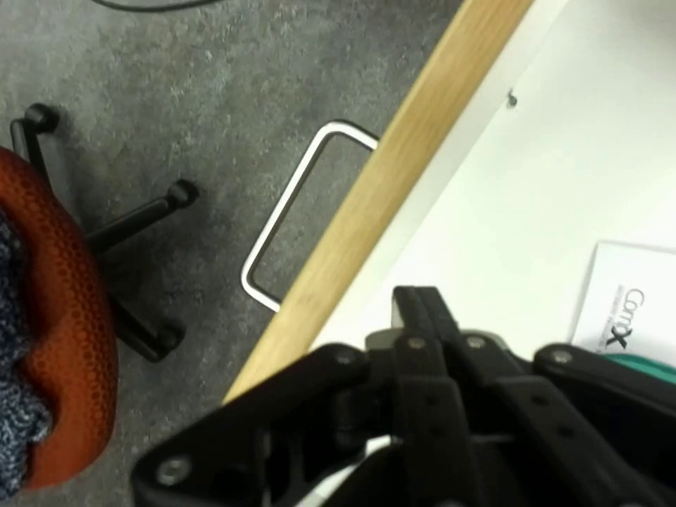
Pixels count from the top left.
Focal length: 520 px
Input: I wonder if point (593,445) is further away from the camera than the orange chair at (76,393). Reply YES or NO.
Output: NO
Input: How much distance lies between the orange chair at (76,393) and point (165,129), point to point, in inches? Just the number.
Output: 23.3
Input: Camera-to-point (348,230) range, in inches? Just the number.
Output: 7.2
Input: Is point (186,40) out past 80 inches from the camera? Reply YES or NO.
Output: NO
